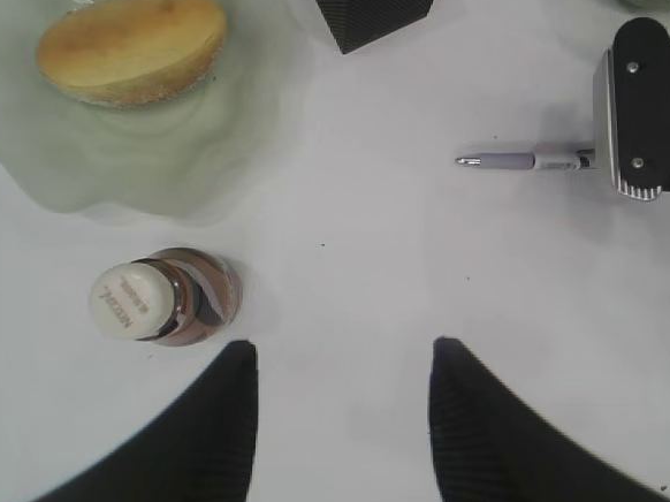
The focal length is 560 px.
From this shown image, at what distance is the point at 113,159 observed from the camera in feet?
1.294

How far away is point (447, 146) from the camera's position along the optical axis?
411mm

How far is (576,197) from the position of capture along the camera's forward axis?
0.413 meters

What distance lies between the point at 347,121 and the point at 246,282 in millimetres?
137

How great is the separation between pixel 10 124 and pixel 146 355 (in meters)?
0.175

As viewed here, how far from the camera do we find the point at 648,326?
411mm

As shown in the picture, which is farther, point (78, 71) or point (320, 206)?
point (320, 206)

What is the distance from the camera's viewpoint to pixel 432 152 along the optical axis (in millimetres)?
410

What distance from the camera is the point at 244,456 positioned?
0.106 metres

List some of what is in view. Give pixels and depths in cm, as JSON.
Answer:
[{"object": "bread", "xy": [132, 45], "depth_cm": 34.1}, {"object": "plate", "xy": [139, 146], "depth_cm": 39.8}, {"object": "coffee", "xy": [162, 299], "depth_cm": 24.6}]

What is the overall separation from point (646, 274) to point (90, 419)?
403 millimetres

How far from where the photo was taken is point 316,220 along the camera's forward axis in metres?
0.405

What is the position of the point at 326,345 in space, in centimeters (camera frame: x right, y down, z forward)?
(-0.6, 6.7, 40.1)

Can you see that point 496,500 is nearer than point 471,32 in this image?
Yes

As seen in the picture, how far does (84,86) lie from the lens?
34.7cm

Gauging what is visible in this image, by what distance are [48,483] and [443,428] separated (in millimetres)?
373

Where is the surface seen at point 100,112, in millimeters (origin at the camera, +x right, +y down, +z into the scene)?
(-165, -98, 399)
